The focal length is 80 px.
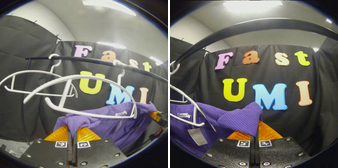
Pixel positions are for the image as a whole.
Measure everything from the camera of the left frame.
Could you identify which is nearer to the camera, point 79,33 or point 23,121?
point 23,121

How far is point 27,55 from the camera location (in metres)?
0.71

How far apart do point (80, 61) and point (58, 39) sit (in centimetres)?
86.4

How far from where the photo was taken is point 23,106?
68.0cm

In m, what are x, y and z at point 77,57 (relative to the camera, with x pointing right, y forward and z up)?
(-0.024, 0.266, 0.115)

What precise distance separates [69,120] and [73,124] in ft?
0.04

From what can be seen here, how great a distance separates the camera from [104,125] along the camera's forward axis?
0.577 feet

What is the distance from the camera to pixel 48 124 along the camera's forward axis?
0.89 metres

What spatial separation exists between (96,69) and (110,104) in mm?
603

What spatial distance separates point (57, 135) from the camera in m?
0.08

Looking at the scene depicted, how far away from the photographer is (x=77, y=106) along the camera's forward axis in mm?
967

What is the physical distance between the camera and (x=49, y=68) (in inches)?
42.65

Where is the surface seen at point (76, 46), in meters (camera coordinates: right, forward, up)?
(-0.103, 1.185, 0.773)

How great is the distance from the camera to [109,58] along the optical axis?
3.610 feet

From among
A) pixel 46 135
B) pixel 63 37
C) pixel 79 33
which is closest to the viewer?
pixel 46 135

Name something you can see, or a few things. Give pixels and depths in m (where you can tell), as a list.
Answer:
- black rail (98,61): 0.248 m
- purple cardigan (108,122): 0.179 m
- empty hanger (30,80)

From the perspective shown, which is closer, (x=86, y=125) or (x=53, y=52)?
(x=86, y=125)

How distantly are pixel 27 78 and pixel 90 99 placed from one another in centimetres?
89.6
